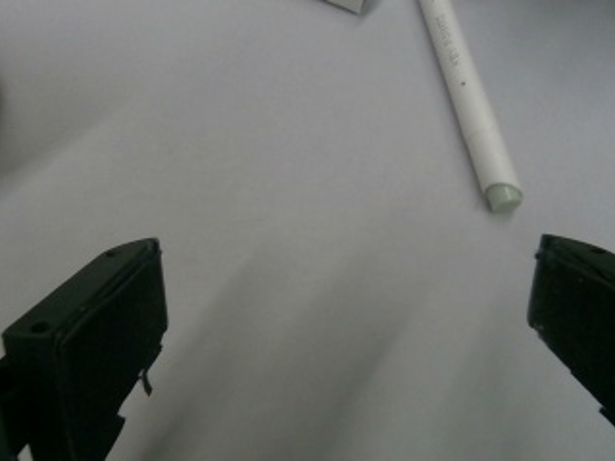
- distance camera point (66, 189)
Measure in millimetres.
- 142 millimetres
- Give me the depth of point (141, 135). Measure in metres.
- 0.153 metres
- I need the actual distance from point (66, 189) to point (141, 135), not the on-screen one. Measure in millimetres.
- 32 millimetres
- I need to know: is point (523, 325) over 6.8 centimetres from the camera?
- yes
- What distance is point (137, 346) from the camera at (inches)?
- 3.2 inches
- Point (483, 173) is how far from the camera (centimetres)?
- 15.3 centimetres
